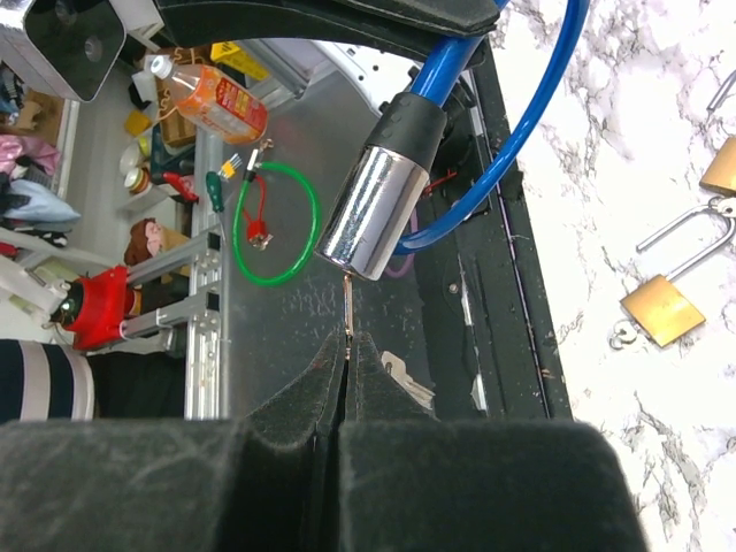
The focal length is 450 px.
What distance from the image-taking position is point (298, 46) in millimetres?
757

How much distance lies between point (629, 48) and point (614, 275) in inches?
10.53

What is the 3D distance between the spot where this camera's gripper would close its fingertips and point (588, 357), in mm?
390

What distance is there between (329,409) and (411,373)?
0.495 m

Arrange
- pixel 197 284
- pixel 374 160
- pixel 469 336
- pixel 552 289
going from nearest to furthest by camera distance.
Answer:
pixel 374 160 → pixel 552 289 → pixel 469 336 → pixel 197 284

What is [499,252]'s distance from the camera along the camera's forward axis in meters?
0.542

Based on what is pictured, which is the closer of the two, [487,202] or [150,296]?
[487,202]

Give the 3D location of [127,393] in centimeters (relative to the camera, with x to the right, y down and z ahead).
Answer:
(-50.7, 24.0, 92.9)

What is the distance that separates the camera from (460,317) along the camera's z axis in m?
0.545

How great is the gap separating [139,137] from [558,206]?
248.3 cm

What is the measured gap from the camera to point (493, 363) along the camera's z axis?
511 mm

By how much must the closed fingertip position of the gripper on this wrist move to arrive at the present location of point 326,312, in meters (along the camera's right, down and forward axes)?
(-0.060, 0.030, 0.510)

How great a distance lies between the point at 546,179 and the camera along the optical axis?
528mm

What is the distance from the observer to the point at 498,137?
57.9 cm

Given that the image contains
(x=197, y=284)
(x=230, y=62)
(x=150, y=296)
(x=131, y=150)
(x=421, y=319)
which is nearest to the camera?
(x=421, y=319)

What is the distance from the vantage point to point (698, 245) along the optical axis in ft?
1.412

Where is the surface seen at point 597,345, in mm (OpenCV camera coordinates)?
(231, 68, 458)

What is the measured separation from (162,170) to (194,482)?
244.1cm

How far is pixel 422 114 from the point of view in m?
0.140

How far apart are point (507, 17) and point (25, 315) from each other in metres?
1.859

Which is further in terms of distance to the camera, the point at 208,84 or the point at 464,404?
the point at 208,84

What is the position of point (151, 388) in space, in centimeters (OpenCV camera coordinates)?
(-47.0, 23.5, 95.9)

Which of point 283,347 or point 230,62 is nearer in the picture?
point 283,347

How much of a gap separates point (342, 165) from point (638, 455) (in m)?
0.540

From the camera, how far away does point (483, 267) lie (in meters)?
0.547

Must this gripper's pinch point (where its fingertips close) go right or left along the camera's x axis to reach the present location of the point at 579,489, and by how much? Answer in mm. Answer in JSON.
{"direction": "right", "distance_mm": 20}

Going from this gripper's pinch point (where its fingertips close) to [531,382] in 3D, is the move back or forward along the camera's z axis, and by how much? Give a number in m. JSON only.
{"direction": "forward", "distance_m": 0.336}
